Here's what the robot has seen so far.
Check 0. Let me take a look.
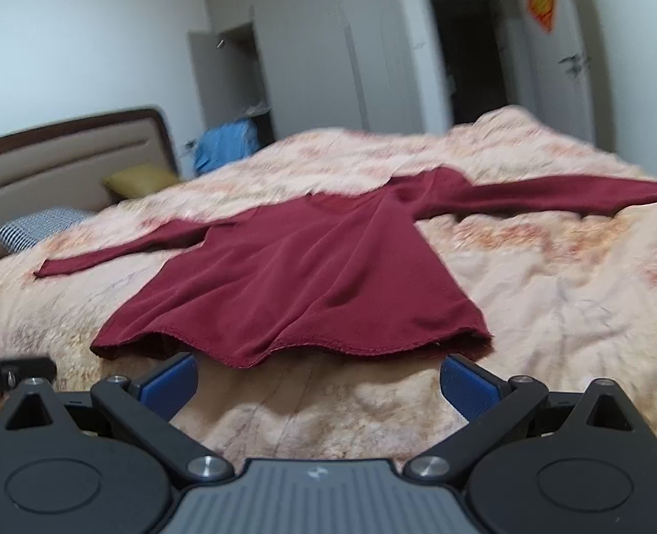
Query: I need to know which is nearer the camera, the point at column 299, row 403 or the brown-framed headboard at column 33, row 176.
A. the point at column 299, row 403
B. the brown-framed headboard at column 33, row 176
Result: A
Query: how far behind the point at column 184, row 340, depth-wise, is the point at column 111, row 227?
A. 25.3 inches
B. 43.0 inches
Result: A
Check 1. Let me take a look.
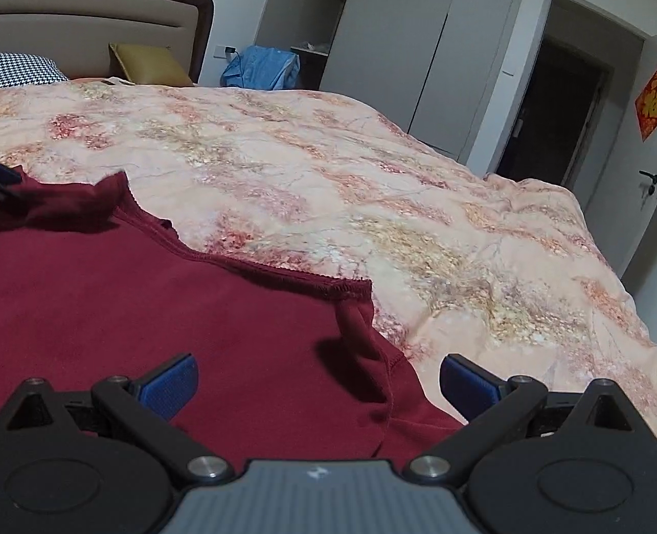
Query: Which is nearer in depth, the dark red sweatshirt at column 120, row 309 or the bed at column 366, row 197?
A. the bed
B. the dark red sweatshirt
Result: B
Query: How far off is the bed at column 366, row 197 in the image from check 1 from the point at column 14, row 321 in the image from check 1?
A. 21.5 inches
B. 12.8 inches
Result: A
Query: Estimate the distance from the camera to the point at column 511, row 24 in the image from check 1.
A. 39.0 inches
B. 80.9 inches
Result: B
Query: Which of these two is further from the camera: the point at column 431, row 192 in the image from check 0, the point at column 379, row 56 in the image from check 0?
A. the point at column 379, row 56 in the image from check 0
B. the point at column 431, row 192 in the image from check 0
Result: A
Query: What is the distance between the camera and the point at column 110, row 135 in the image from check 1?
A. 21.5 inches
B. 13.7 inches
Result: A
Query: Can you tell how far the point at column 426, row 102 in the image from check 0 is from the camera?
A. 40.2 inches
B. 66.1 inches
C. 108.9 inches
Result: C
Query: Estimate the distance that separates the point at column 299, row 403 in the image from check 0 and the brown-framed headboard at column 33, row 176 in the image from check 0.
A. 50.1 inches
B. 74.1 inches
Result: B
